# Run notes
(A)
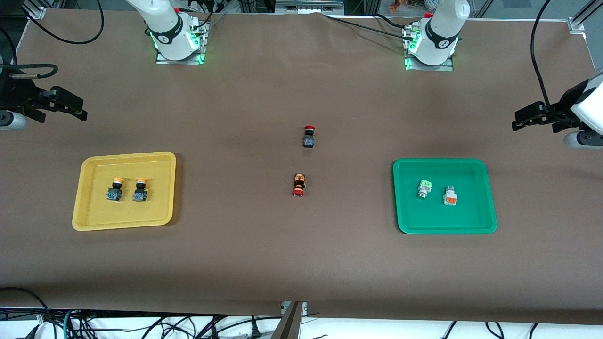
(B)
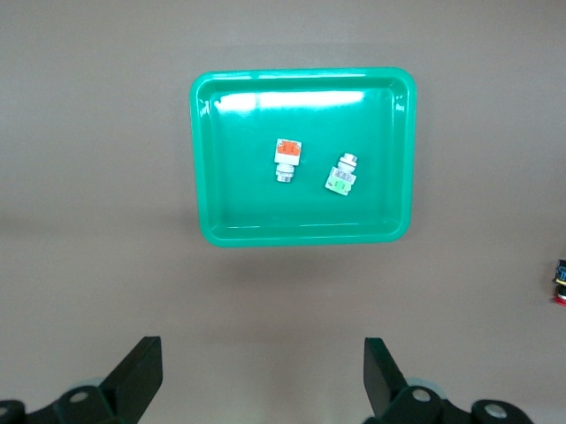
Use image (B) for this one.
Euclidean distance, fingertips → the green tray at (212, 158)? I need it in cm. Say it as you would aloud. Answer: Forty-two centimetres.
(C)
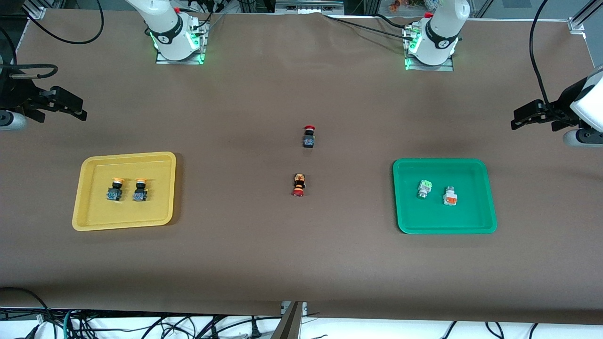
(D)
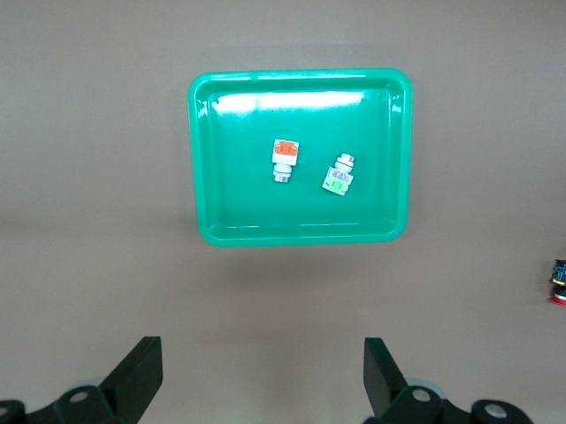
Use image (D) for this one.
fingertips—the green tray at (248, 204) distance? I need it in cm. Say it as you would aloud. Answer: Forty-one centimetres.
